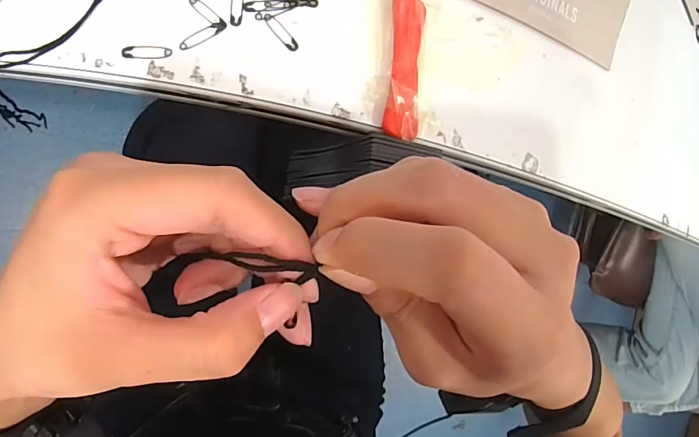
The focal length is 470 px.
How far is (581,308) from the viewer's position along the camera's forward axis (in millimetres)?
1282

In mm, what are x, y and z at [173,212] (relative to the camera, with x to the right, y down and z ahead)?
(-44, -2, 112)

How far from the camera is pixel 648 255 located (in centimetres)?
75.8

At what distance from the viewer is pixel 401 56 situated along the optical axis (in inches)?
7.44

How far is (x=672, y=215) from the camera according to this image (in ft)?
0.931

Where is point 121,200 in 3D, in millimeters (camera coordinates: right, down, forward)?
(-55, -5, 105)

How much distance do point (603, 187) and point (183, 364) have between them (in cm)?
24.1

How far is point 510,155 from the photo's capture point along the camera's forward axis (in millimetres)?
219

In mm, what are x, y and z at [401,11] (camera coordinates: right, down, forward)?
(25, -88, 189)

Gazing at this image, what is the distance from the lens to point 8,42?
0.440 feet

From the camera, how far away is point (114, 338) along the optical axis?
0.369 ft

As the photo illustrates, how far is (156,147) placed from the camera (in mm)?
460

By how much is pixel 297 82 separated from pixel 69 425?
0.644ft

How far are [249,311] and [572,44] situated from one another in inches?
8.85

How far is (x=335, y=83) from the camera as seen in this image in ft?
0.605
